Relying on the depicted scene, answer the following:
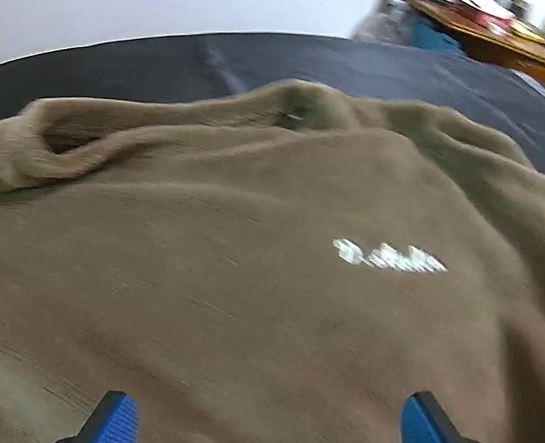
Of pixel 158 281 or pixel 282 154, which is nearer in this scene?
pixel 158 281

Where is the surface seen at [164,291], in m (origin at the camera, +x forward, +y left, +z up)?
(0.196, 0.051, -0.033)

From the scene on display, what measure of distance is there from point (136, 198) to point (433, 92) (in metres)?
0.361

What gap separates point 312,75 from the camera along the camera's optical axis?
1.373 ft

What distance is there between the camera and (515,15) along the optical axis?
1.695m

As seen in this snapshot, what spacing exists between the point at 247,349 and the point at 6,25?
157.8cm

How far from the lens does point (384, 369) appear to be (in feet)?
0.598

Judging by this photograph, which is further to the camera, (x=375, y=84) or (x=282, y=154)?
(x=375, y=84)

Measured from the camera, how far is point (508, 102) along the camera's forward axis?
19.12 inches

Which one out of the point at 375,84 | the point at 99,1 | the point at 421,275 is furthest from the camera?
the point at 99,1

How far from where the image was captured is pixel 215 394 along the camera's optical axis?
0.164 meters

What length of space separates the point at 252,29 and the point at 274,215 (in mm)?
1531

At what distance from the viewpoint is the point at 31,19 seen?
1210mm

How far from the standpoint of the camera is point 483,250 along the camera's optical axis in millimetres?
243

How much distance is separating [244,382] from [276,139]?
165 millimetres

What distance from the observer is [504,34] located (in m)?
1.437

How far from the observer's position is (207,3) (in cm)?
142.6

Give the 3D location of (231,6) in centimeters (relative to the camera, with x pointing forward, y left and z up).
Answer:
(146.6, 15.5, 82.4)

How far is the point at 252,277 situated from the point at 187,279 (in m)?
0.032

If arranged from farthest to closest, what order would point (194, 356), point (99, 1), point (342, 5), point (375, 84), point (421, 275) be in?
point (342, 5)
point (99, 1)
point (375, 84)
point (421, 275)
point (194, 356)

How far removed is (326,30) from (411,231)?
1.650 meters

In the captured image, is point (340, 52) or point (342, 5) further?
point (342, 5)

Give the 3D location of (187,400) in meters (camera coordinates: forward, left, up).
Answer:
(0.160, 0.035, -0.072)
